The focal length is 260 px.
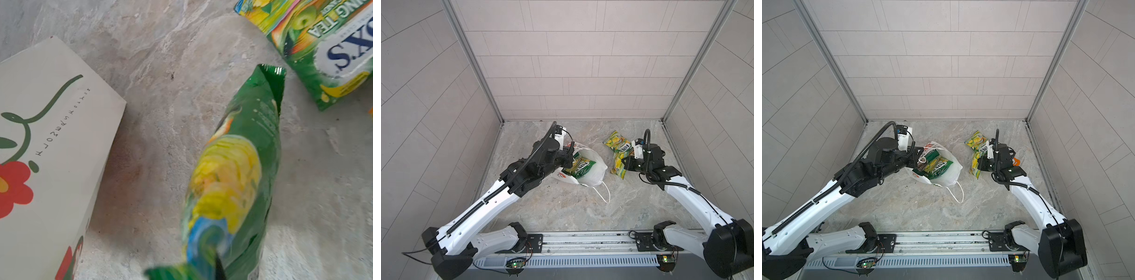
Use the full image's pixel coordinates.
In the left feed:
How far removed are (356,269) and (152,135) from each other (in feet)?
0.76

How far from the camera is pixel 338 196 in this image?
0.686ft

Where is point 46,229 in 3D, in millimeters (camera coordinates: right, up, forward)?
(-97, -58, 195)

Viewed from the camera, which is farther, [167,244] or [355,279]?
[167,244]

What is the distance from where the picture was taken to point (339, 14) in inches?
8.25

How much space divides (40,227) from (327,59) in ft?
0.82

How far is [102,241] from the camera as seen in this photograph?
12.88 inches

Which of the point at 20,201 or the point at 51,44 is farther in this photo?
the point at 51,44

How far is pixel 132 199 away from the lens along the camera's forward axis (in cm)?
31.7

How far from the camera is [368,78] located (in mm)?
200

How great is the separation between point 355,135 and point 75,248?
237mm

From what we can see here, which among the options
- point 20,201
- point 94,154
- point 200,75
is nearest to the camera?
point 20,201

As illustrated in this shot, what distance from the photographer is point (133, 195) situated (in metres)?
0.32

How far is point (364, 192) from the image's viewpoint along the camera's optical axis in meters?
0.20

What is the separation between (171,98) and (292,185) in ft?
0.55

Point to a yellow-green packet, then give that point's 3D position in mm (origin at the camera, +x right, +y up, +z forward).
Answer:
[355, 8], at (144, 104, 206)

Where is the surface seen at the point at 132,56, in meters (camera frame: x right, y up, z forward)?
(-0.076, 0.111, 0.369)

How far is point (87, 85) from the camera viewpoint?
306mm
